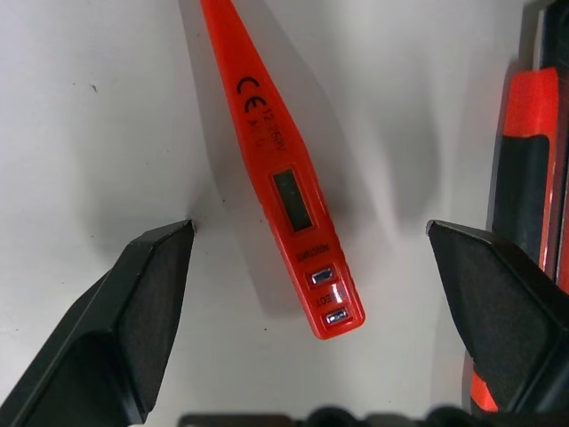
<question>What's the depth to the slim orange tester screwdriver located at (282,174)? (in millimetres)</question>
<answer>about 90 millimetres</answer>
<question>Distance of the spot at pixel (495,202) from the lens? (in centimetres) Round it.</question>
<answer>about 11 centimetres</answer>
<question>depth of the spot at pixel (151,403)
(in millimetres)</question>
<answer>about 73 millimetres</answer>
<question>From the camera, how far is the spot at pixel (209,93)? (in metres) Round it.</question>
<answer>about 0.09 metres</answer>
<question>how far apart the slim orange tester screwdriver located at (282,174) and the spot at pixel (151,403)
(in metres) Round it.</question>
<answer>about 0.06 metres</answer>
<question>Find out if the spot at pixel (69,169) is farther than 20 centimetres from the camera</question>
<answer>no</answer>
